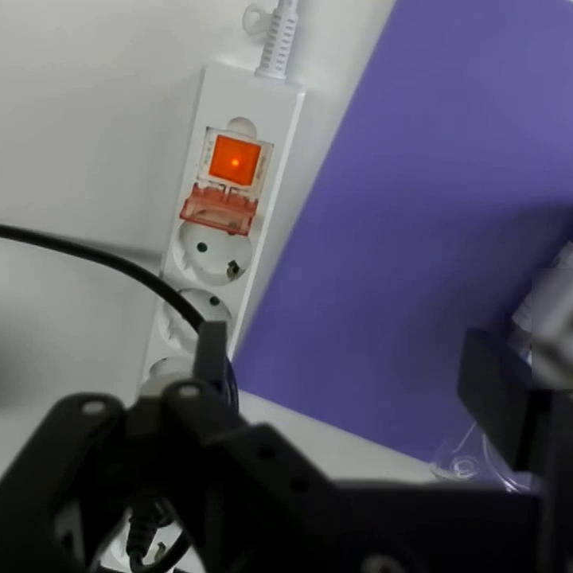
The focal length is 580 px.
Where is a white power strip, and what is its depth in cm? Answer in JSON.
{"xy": [250, 104], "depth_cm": 26.8}
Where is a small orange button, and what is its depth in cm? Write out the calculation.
Location: (235, 153)
Opposite edges: (213, 155), (256, 166)
Apparent size = sqrt((256 - 213)**2 + (166 - 155)**2) = 44 px
Real size ~ 2.2 cm
Distance from the camera = focal length * real size / apparent size = 580 * 2.2 / 44 = 29.0 cm
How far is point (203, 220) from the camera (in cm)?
28.6
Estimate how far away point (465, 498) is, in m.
0.09
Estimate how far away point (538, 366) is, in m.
0.32
